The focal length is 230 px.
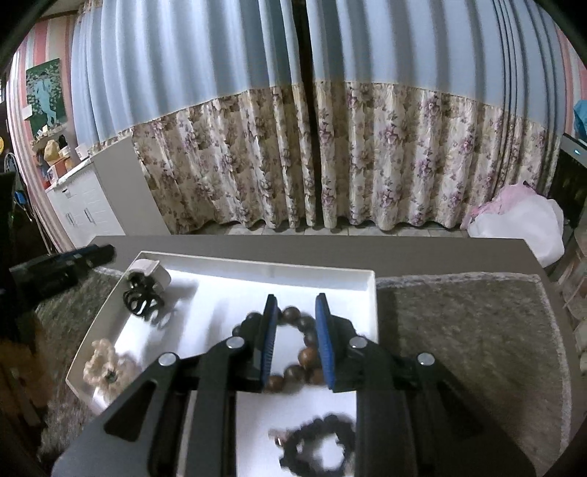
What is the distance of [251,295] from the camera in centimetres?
25.9

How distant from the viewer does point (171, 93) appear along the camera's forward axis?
105.4 cm

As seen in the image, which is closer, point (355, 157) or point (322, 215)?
point (355, 157)

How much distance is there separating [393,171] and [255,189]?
0.891m

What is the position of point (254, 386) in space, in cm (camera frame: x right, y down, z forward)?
(-1.4, 4.9, 6.5)

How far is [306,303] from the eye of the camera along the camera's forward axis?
0.796 feet

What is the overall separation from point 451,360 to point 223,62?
1.471m

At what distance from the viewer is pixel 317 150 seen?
1.236 m

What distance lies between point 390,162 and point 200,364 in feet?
4.356

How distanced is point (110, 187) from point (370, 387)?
1301 millimetres

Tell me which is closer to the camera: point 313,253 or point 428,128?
point 313,253

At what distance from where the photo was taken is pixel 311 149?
1.209 metres

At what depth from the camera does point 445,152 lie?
43.21 inches

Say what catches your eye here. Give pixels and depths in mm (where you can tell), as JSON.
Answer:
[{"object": "brown bead bracelet", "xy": [308, 356]}, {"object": "white tray", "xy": [256, 266], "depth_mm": 258}, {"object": "black beaded band", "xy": [319, 443]}, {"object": "white-strapped watch", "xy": [154, 273], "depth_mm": 239}, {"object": "grey mat", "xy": [458, 330], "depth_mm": 187}]

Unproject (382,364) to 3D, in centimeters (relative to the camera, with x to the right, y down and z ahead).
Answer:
(3.0, 4.1, 6.4)

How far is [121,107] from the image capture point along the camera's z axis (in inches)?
40.15

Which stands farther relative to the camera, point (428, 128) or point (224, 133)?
point (224, 133)

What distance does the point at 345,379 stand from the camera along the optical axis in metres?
0.064
